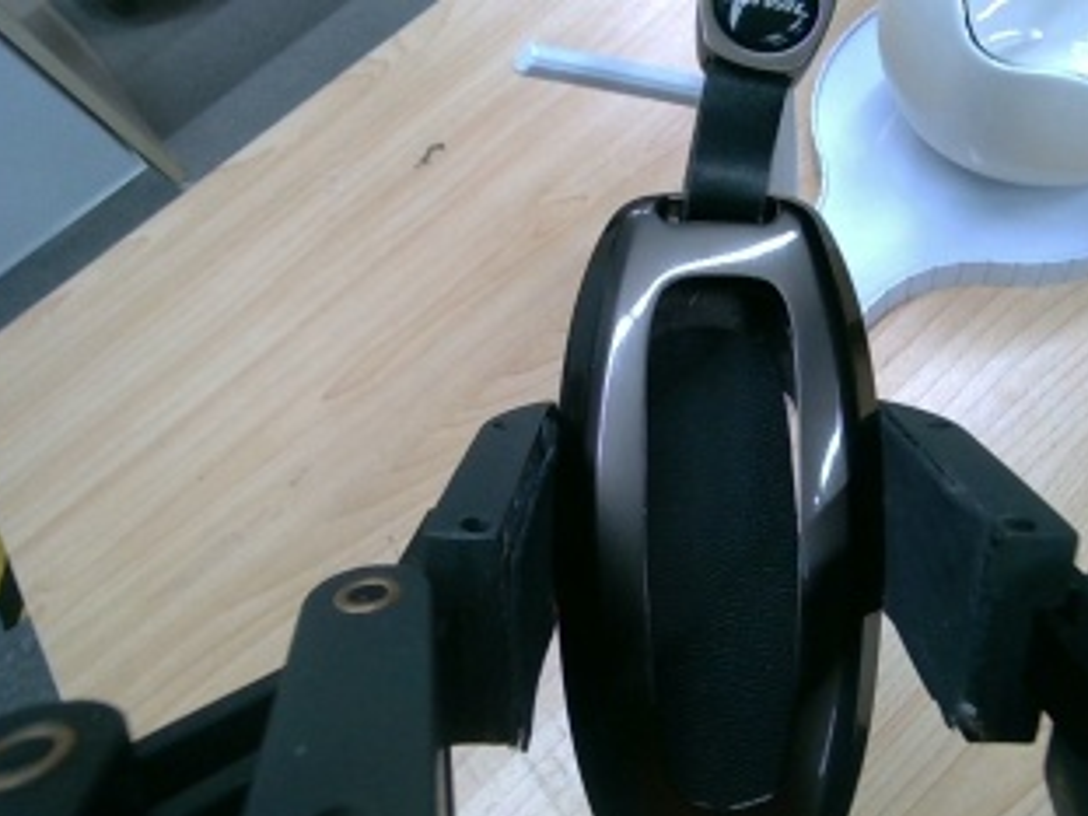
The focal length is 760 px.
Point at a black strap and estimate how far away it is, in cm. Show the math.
Location: (743, 131)
Edges: (693, 137), (772, 152)
Size in pixels = √((772 - 693)² + (152 - 137)²) = 80 px
Real size ≈ 1.0 cm
Distance from the camera = focal length × real size / size in pixels = 760 × 1.0 / 80 = 9.5 cm
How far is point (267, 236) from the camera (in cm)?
40.0
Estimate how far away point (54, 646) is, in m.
0.329
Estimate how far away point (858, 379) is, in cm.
9.7
